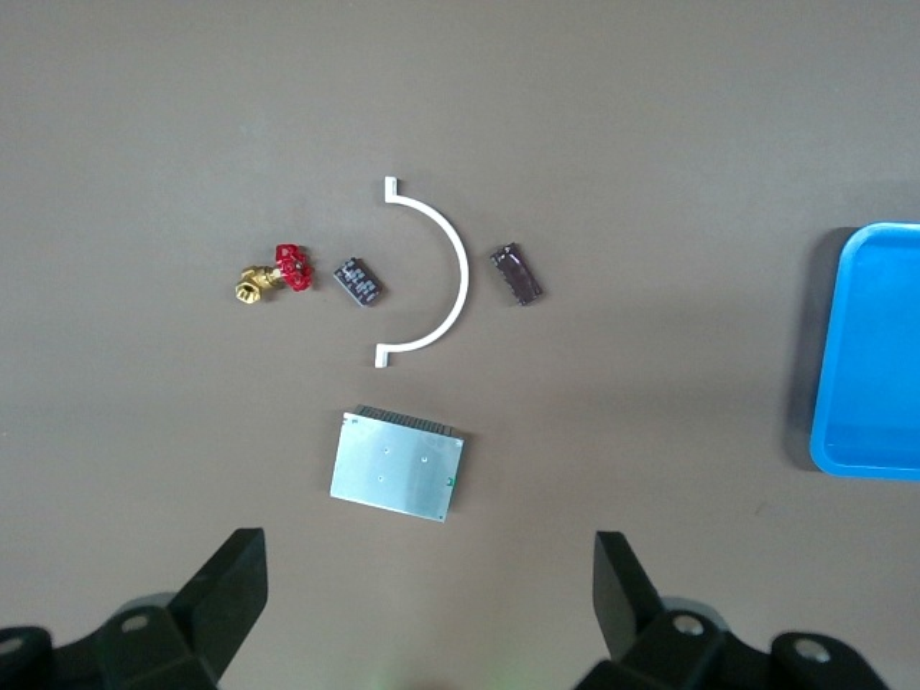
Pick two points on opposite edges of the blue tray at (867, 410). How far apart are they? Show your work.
True size ≈ 26.0 cm
Edges: (865, 227), (865, 476)
Size in the image = 476 - 227 = 249 px
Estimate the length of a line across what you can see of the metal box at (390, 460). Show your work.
True size ≈ 12.8 cm
Edges: (339, 449), (455, 475)
Size in the image = √((455 - 339)² + (475 - 449)²) = 119 px
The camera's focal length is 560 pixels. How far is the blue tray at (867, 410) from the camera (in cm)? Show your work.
Depth = focal length · true size / size in the image = 560 · 26.0 / 249 = 58.5 cm
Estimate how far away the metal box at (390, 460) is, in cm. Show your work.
Depth = focal length · true size / size in the image = 560 · 12.8 / 119 = 60.2 cm
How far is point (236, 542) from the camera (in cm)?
14.2
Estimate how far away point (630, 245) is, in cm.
58.4
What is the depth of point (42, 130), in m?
0.587
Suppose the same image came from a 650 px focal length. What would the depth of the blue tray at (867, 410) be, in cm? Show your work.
Depth = focal length · true size / size in the image = 650 · 26.0 / 249 = 67.9 cm
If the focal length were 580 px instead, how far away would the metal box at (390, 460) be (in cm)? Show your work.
Depth = focal length · true size / size in the image = 580 · 12.8 / 119 = 62.4 cm
